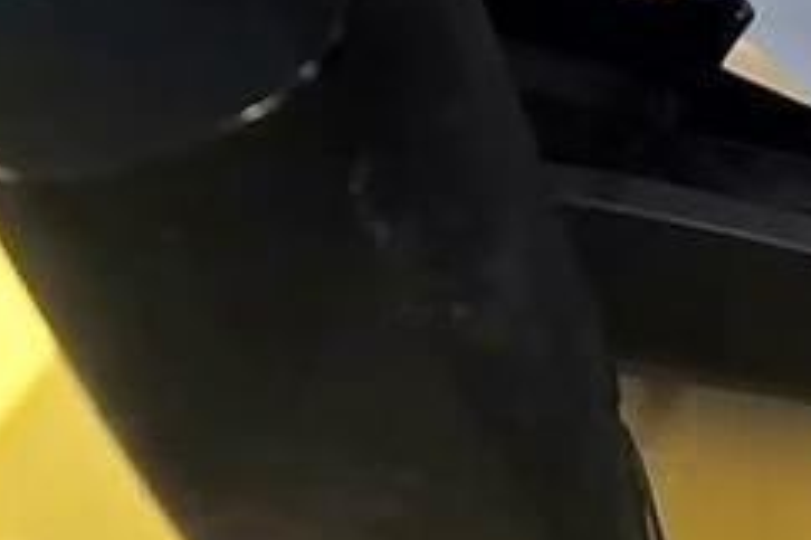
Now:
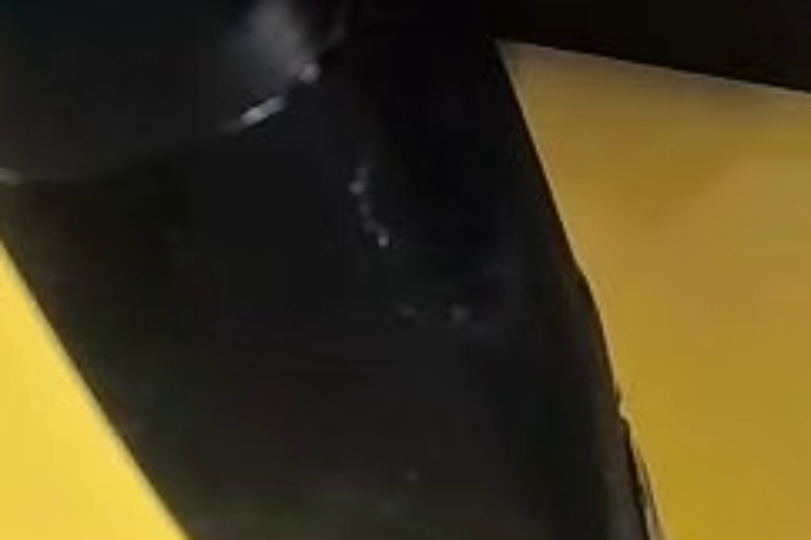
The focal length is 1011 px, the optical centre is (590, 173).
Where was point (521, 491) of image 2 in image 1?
on the gripper
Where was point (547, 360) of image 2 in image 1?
on the gripper
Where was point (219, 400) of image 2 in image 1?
on the gripper
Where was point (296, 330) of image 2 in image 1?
on the gripper
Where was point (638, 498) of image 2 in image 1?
on the gripper
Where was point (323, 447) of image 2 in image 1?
on the gripper
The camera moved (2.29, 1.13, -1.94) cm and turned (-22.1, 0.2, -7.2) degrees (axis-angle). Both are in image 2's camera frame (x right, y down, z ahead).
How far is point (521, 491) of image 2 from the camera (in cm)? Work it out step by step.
Same point in image 1: it moves with the camera, so can't triangulate
Estimated depth ≈ 7.5 cm
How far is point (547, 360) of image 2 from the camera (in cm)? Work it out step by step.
Same point in image 1: it moves with the camera, so can't triangulate
Estimated depth ≈ 7.3 cm
